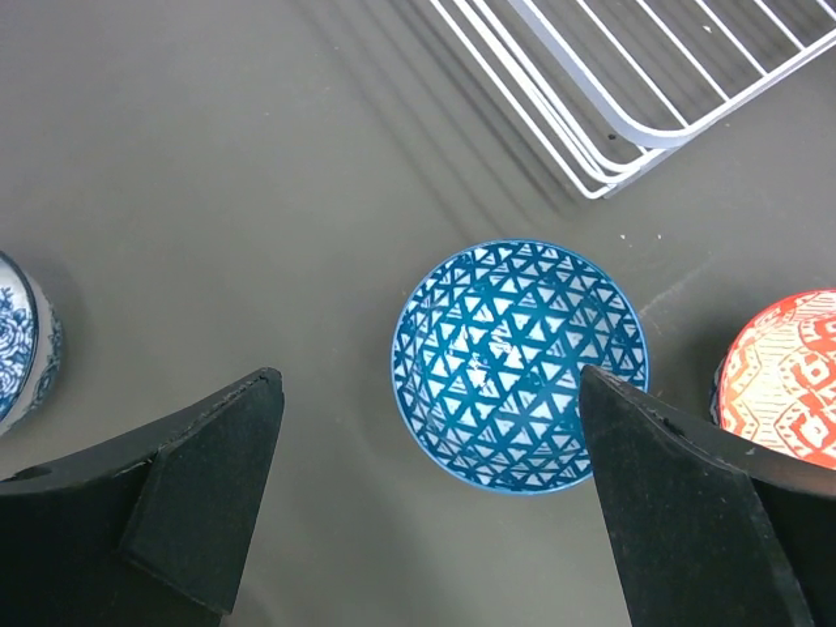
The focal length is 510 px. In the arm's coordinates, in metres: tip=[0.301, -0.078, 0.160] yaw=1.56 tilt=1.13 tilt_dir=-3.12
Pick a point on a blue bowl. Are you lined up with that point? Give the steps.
Blue bowl: at (498, 333)
Spot straight below the gripper: (448, 410)
Error right in the picture ≈ 0.028 m
Error up in the picture ≈ 0.041 m
Picture right, in the arm's axes = (cos(yaw), sin(yaw)) = (cos(1.56), sin(1.56)) = (0.011, 1.000)
Picture up, in the arm's axes = (-sin(yaw), cos(yaw)) = (-1.000, 0.011)
Move = error right × picture right + error up × picture up = 0.028 × (0.011, 1.000) + 0.041 × (-1.000, 0.011) = (-0.041, 0.028) m
Target = tip + move = (0.301, -0.078) + (-0.041, 0.028) = (0.260, -0.050) m
Length of the move = √((-0.041)² + 0.028²) = 0.050 m
Lined up (within 0.02 m)? 0.050 ≥ 0.02, so no
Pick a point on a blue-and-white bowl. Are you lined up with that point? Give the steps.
Blue-and-white bowl: at (35, 358)
Spot straight below the gripper: (448, 410)
Error right in the picture ≈ -0.205 m
Error up in the picture ≈ 0.024 m
Picture right, in the arm's axes = (cos(yaw), sin(yaw)) = (cos(1.56), sin(1.56)) = (0.011, 1.000)
Picture up, in the arm's axes = (-sin(yaw), cos(yaw)) = (-1.000, 0.011)
Move = error right × picture right + error up × picture up = -0.205 × (0.011, 1.000) + 0.024 × (-1.000, 0.011) = (-0.026, -0.205) m
Target = tip + move = (0.301, -0.078) + (-0.026, -0.205) = (0.275, -0.283) m
Length of the move = √((-0.026)² + (-0.205)²) = 0.207 m
Lined up (within 0.02 m)? 0.207 ≥ 0.02, so no
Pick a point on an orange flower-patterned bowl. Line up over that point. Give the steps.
Orange flower-patterned bowl: at (776, 404)
Spot straight below the gripper: (448, 410)
Error right in the picture ≈ 0.174 m
Error up in the picture ≈ 0.002 m
Picture right, in the arm's axes = (cos(yaw), sin(yaw)) = (cos(1.56), sin(1.56)) = (0.011, 1.000)
Picture up, in the arm's axes = (-sin(yaw), cos(yaw)) = (-1.000, 0.011)
Move = error right × picture right + error up × picture up = 0.174 × (0.011, 1.000) + 0.002 × (-1.000, 0.011) = (0.000, 0.174) m
Target = tip + move = (0.301, -0.078) + (0.000, 0.174) = (0.301, 0.096) m
Length of the move = √(0.000² + 0.174²) = 0.174 m
Lined up already (within 0.02 m)? 0.174 ≥ 0.02, so no
